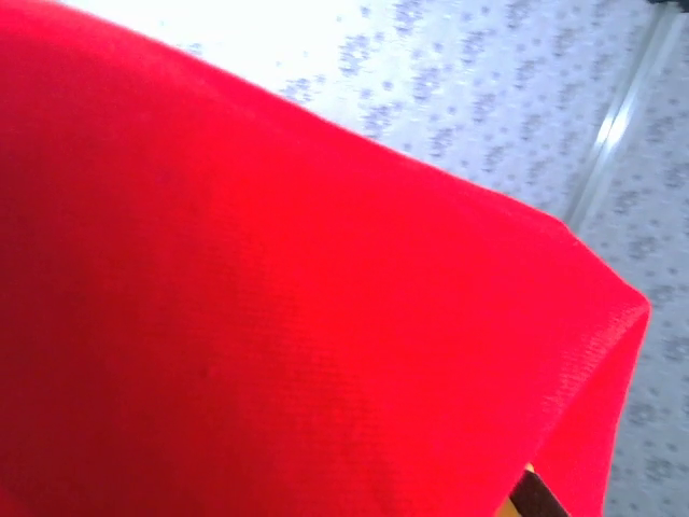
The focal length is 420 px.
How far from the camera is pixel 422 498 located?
58 mm

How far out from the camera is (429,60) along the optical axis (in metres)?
0.534

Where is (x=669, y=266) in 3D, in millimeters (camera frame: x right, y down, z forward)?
(527, 12, 689)

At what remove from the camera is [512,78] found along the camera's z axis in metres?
0.614

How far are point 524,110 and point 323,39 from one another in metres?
0.359

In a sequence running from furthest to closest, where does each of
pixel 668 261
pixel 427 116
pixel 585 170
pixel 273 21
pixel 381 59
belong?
1. pixel 585 170
2. pixel 668 261
3. pixel 427 116
4. pixel 381 59
5. pixel 273 21

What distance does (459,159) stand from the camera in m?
0.626

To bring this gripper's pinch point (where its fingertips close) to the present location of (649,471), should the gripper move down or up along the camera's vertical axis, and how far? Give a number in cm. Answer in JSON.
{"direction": "down", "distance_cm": 31.6}

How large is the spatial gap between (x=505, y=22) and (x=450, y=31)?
0.097m

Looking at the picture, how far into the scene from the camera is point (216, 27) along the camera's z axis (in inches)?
15.80

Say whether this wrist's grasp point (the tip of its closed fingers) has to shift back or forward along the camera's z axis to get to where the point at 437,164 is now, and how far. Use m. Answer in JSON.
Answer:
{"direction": "forward", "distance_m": 0.516}

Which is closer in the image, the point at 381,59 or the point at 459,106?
the point at 381,59

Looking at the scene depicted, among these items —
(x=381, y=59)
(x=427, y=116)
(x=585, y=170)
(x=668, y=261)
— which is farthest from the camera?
(x=585, y=170)

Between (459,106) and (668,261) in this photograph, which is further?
(668,261)

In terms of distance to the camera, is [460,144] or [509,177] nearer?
[460,144]

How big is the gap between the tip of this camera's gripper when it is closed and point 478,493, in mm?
40

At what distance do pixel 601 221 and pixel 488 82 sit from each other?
0.375 metres

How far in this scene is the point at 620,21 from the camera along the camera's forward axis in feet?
2.224

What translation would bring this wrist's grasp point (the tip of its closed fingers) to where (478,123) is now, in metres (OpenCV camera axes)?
(0.187, -0.234, 0.524)

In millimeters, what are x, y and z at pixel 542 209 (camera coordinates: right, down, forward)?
(357, -92, 780)

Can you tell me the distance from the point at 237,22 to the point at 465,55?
30.5 centimetres

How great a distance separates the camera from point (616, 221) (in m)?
0.757

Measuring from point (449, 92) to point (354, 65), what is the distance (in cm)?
15.3

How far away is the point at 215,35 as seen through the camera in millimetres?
403

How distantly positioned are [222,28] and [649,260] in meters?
0.739

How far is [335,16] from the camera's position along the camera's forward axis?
0.453 meters

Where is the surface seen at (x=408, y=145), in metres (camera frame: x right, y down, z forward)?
(0.079, -0.153, 0.570)
